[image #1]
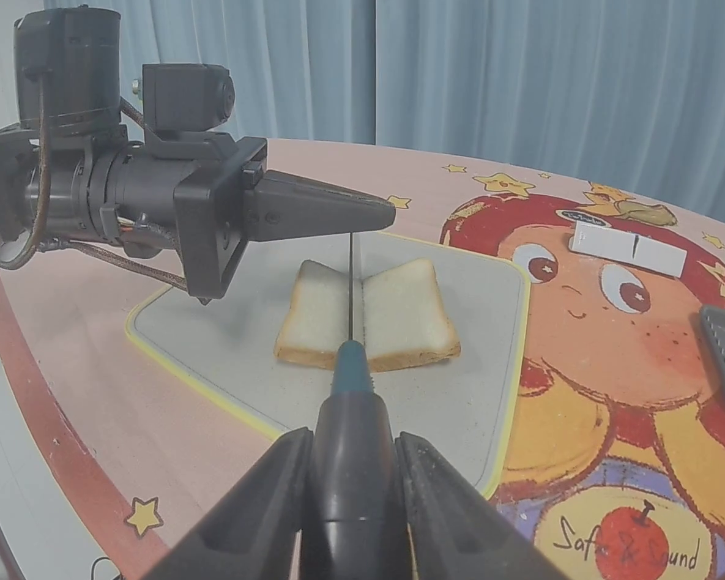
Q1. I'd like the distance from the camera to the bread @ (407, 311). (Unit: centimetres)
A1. Approximately 19.0 cm.

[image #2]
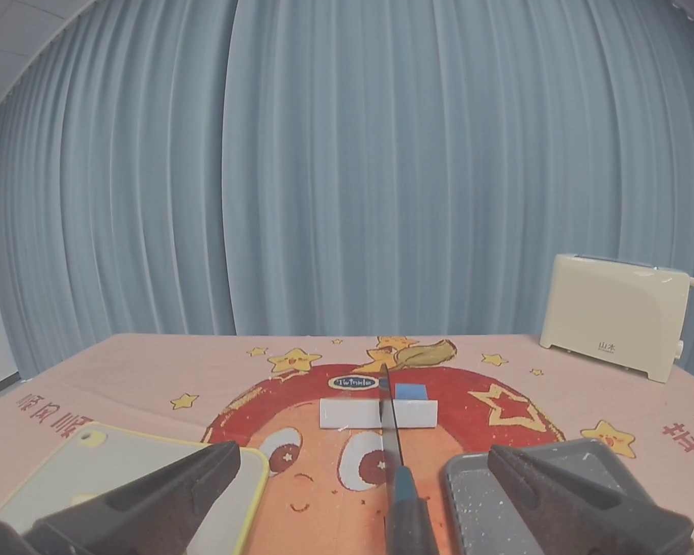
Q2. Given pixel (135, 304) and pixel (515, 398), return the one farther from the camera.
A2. Pixel (135, 304).

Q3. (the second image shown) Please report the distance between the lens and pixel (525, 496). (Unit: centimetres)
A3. Approximately 5.4 cm.

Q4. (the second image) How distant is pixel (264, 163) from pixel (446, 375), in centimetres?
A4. Approximately 95.0 cm.

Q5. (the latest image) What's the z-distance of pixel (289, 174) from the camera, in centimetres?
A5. Approximately 94.6 cm.

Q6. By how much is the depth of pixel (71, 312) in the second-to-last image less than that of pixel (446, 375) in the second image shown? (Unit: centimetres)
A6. 10.9 cm.

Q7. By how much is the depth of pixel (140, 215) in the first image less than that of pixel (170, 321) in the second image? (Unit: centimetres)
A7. 98.9 cm.

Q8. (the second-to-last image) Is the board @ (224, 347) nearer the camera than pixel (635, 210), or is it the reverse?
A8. The board @ (224, 347).

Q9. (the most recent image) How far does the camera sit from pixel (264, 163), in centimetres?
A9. Approximately 95.1 cm.

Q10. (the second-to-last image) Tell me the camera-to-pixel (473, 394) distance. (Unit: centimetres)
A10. Approximately 15.6 cm.

